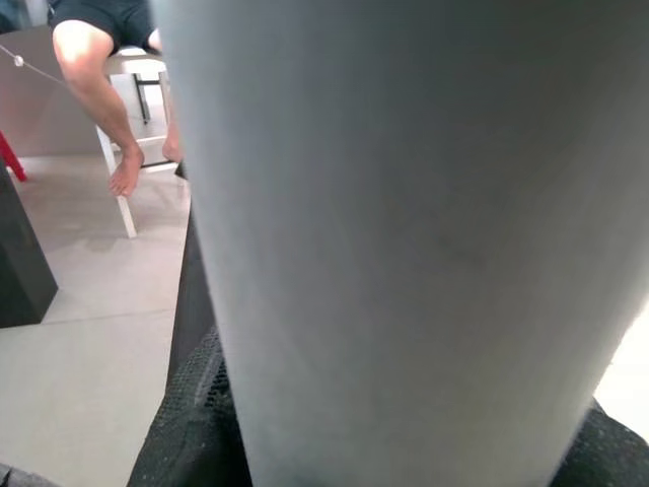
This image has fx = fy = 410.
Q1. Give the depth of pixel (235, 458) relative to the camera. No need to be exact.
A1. 6 centimeters

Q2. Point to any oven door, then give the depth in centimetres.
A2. no oven door visible

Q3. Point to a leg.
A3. (406, 234)

